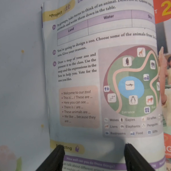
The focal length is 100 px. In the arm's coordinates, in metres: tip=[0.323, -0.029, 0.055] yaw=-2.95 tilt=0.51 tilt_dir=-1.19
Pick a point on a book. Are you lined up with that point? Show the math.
Book: at (108, 74)
Where the gripper would land: (95, 138)
Error right in the image ≈ 0.014 m
Error up in the image ≈ 0.065 m
Image right, in the arm's axes = (cos(yaw), sin(yaw)) = (cos(-2.95), sin(-2.95)) = (-0.982, -0.190)
Image up, in the arm's axes = (-sin(yaw), cos(yaw)) = (0.190, -0.982)
Move = error right × image right + error up × image up = 0.014 × (-0.982, -0.190) + 0.065 × (0.190, -0.982) = (-0.001, -0.066) m
New position = tip + move = (0.323, -0.029) + (-0.001, -0.066) = (0.322, -0.095) m
Length of the move = √((-0.001)² + (-0.066)²) = 0.066 m
Lined up (within 0.02 m)? 0.066 ≥ 0.02, so no
